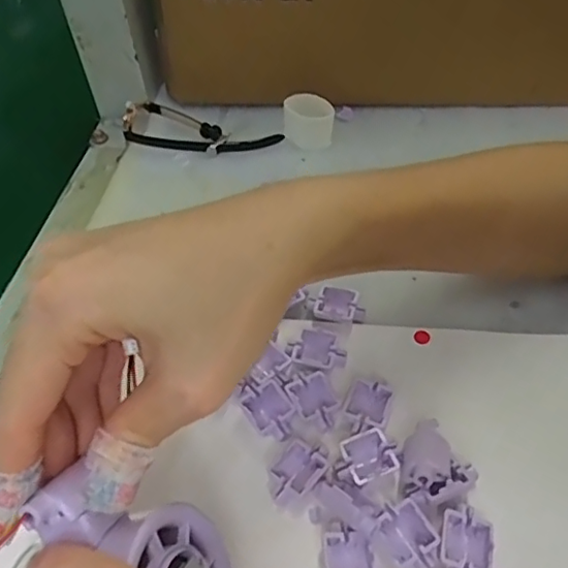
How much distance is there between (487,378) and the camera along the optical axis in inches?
10.85

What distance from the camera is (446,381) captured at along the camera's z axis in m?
0.276

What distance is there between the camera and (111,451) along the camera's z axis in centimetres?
17.7

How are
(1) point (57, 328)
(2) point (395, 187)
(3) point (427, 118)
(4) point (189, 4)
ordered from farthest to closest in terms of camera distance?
(3) point (427, 118) > (4) point (189, 4) > (2) point (395, 187) > (1) point (57, 328)

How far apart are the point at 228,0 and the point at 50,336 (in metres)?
0.274

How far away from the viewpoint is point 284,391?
10.44 inches

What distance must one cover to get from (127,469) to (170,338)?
0.048 meters

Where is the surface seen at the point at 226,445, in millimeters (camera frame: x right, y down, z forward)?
(-25, 71, 258)

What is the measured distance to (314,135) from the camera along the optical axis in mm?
387

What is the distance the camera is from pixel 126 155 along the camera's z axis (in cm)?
39.7

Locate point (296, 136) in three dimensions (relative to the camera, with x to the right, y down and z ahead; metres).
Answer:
(0.009, -0.098, 0.390)

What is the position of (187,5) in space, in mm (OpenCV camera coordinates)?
(-60, -172, 363)

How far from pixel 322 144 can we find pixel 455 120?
98mm

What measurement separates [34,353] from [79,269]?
0.026 m

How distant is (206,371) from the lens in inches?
6.49

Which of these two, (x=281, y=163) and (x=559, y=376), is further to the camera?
(x=281, y=163)

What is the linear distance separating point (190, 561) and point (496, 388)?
15.9cm

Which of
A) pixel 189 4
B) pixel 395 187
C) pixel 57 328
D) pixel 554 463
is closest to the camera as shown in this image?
pixel 57 328

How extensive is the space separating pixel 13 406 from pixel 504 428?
0.663ft

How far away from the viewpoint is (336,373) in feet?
0.927

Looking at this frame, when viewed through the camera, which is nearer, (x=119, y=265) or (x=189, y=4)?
(x=119, y=265)

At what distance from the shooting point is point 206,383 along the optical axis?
165 mm

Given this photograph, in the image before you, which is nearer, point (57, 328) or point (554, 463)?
point (57, 328)
